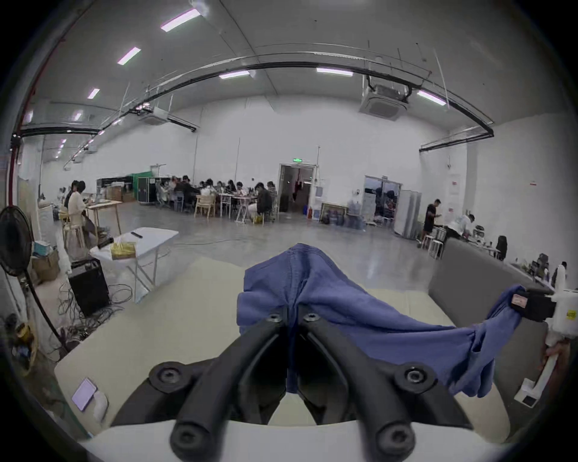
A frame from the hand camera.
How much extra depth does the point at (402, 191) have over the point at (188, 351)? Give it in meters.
Something like 5.24 metres.
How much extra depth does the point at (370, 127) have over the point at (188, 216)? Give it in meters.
Something like 0.88 metres.
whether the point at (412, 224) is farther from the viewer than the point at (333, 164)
nope
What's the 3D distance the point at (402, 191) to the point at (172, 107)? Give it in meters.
That's roughly 11.71 metres.
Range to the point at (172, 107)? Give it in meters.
I'd estimate 5.99 metres.
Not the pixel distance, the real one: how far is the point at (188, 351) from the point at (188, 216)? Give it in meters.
5.19 metres
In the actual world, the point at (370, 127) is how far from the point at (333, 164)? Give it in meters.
My estimate is 2.32 metres.
